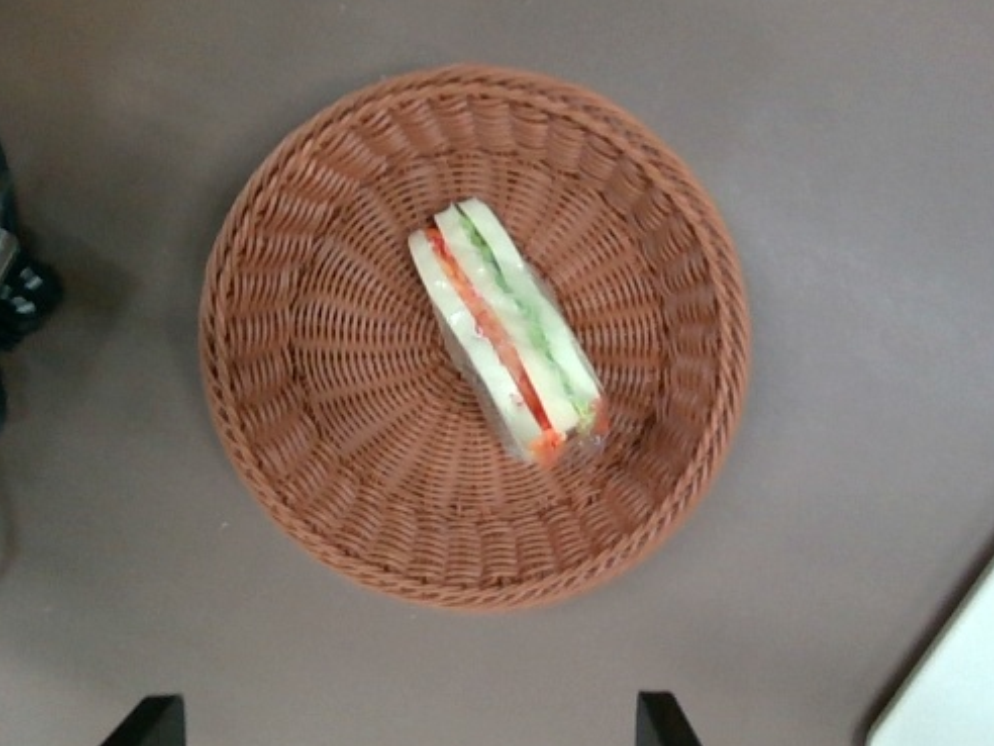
Which side of centre would the basket @ [324, 443] appear on in a copy of this photo wrongly mirrored left-to-right twice, left or right? Return JSON.
=> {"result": "left"}
Before grasping, the arm should get the basket @ [324, 443] into the image centre. Should the camera yaw right or left? Return JSON.
=> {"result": "left"}
